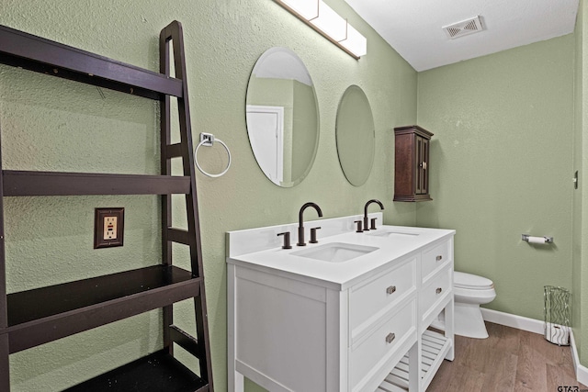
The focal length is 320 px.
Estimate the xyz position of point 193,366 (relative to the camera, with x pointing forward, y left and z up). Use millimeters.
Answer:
(1264, 392, -667)

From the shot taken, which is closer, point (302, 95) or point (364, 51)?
point (302, 95)

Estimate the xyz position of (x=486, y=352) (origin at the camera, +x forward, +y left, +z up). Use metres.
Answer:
(2.33, -1.39, -1.13)

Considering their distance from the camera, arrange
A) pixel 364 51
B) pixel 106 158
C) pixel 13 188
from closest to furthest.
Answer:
pixel 13 188, pixel 106 158, pixel 364 51

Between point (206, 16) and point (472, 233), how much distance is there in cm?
287

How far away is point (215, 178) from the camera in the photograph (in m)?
1.33

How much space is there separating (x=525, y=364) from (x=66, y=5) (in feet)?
9.96

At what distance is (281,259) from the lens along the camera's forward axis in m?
1.32

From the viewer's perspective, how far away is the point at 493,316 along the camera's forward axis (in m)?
2.88

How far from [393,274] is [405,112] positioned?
2140mm

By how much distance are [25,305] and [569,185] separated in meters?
3.35

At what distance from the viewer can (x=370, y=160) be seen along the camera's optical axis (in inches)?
96.9

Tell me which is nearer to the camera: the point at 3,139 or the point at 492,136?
the point at 3,139

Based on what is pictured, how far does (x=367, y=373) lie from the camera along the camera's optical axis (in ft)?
3.84

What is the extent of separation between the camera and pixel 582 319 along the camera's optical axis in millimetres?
1978

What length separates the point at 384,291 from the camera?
128 centimetres

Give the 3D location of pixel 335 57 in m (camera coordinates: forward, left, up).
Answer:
(2.06, -0.27, 0.88)

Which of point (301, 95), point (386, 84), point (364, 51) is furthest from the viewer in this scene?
point (386, 84)

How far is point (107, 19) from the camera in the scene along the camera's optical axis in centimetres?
101

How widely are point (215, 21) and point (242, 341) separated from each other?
1316 millimetres

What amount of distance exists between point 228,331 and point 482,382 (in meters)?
1.65

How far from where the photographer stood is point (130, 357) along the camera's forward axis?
1061 mm

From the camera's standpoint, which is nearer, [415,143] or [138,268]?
[138,268]
